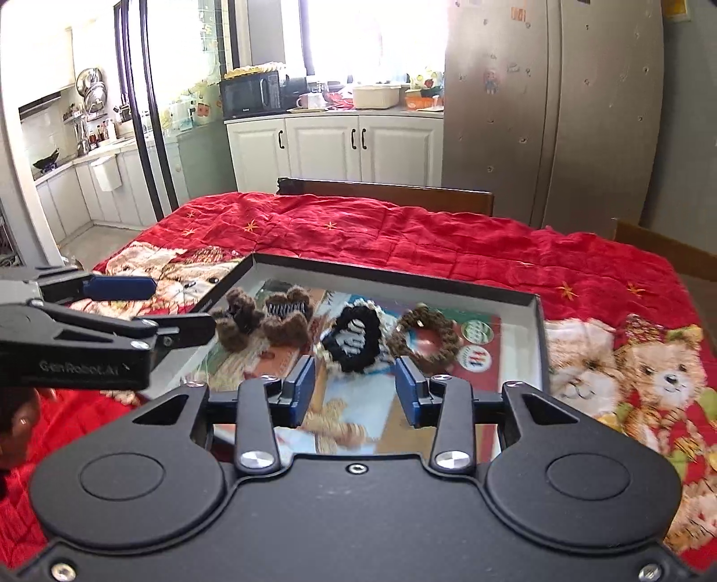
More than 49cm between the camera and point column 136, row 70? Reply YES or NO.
YES
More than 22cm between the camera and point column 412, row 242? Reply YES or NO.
YES
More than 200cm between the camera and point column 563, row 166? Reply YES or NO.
NO
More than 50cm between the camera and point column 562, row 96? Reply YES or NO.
YES
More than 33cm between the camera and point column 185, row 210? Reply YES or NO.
YES
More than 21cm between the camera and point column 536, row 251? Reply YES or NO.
YES
